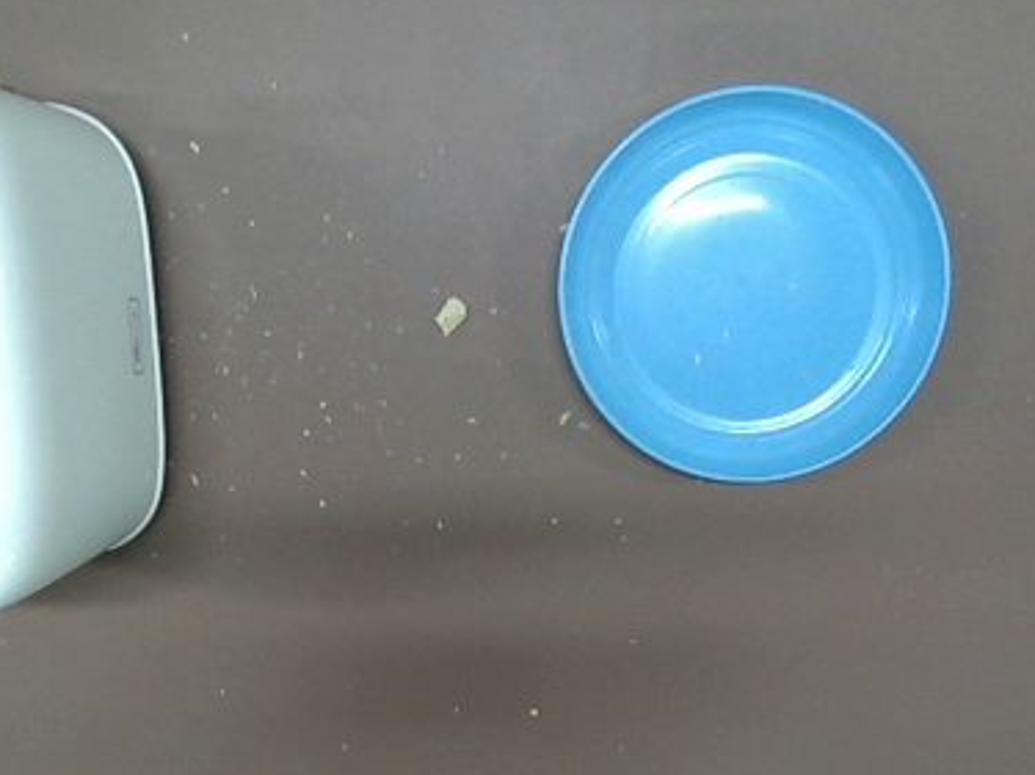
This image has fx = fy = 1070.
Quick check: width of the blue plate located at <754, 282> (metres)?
The blue plate located at <754, 282>: about 0.198 metres.
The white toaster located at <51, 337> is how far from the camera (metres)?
0.435 metres, roughly.
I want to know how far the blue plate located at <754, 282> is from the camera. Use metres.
About 0.552 metres.
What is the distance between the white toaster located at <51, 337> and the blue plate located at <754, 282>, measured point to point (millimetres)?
Just about 336 millimetres.
